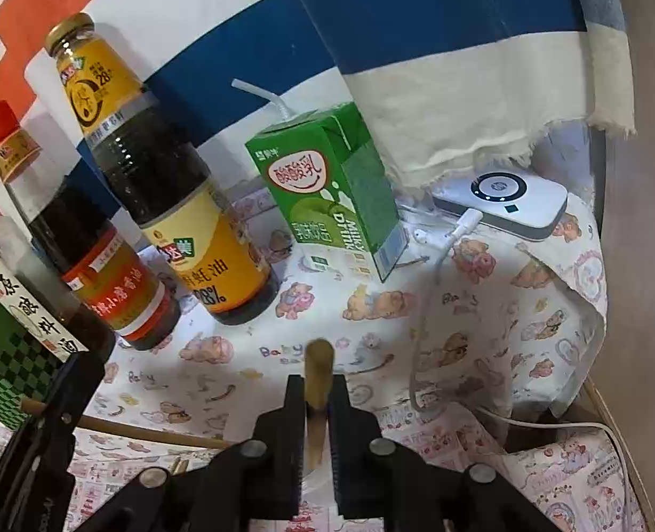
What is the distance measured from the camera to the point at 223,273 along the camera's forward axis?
0.664 ft

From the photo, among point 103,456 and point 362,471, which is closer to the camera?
point 362,471

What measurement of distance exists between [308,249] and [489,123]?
0.504 feet

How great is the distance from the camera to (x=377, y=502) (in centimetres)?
5.8

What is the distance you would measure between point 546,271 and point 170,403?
334mm

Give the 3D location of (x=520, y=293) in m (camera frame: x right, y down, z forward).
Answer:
(0.143, 0.017, 0.210)

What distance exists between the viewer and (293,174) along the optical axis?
0.18m

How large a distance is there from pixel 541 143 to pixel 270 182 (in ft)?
0.71

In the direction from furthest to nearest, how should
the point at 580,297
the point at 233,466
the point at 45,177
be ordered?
the point at 580,297 → the point at 45,177 → the point at 233,466

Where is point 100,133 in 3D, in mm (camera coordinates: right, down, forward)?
(-124, -78, 139)

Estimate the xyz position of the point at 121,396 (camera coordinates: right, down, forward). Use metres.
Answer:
(-0.194, 0.118, 0.244)

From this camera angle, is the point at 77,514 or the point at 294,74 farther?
the point at 77,514

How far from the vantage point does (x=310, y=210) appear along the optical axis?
200 millimetres

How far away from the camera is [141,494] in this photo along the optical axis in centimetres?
4.8

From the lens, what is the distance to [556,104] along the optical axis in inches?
4.89

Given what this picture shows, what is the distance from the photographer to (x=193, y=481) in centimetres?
6.0

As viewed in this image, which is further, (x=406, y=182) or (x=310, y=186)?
(x=310, y=186)

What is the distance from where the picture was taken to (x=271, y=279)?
0.23 metres

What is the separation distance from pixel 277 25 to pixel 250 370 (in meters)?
0.24

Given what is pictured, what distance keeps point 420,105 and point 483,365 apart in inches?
8.97

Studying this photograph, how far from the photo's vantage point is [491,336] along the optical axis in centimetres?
22.0

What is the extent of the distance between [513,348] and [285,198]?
0.23 metres

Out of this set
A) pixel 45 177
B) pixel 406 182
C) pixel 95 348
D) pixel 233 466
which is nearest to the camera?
pixel 233 466
